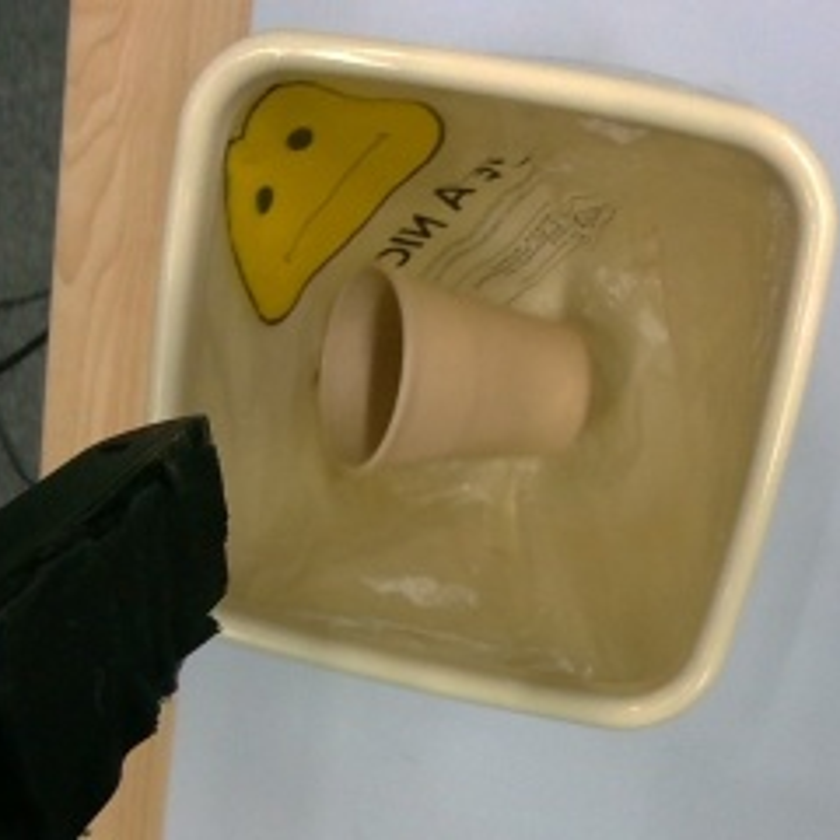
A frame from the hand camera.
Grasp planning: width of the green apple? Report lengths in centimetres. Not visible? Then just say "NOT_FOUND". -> NOT_FOUND
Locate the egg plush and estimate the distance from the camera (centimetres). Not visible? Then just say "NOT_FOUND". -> NOT_FOUND
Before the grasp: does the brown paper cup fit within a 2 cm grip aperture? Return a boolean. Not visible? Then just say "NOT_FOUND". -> False.
